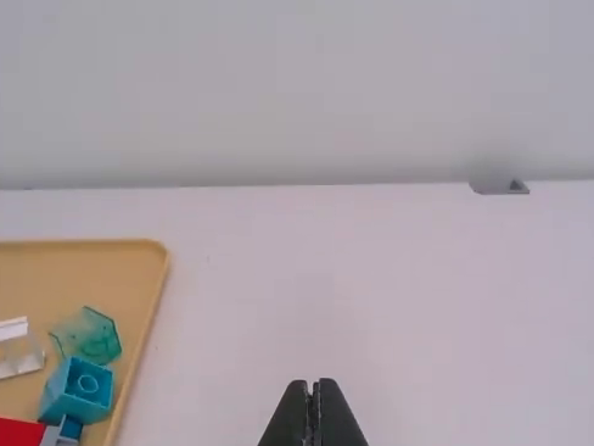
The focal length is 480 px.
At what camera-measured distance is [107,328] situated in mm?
329

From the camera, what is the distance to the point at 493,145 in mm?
578

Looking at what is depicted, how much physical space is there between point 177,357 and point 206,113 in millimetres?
307

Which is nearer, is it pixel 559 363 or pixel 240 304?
pixel 559 363

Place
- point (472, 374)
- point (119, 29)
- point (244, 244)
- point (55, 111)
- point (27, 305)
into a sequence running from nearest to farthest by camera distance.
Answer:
point (472, 374) < point (27, 305) < point (244, 244) < point (119, 29) < point (55, 111)

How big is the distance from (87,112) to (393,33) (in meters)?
0.354

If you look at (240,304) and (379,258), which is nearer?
(240,304)

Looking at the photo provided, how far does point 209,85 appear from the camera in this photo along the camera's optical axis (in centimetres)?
53.7

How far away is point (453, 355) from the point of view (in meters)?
0.343

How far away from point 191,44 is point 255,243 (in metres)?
0.228

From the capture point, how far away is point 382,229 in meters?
0.484

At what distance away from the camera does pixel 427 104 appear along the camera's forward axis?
1.809ft

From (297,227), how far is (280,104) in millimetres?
154

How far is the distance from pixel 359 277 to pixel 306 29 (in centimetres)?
27.2

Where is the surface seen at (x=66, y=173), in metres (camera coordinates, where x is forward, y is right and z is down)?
(0.585, -0.282, -0.060)

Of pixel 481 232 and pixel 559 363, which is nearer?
pixel 559 363

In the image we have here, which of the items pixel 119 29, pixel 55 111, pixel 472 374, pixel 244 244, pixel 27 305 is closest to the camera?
pixel 472 374

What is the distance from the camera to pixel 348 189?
557 mm

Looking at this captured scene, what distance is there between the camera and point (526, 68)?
533mm

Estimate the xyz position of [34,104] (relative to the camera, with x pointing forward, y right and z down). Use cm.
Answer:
(54.1, -29.6, -13.4)

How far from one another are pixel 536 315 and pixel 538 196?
21.3 centimetres

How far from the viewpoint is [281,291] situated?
404 mm

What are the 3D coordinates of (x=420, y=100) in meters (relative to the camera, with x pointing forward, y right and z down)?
(0.549, 0.143, -0.141)
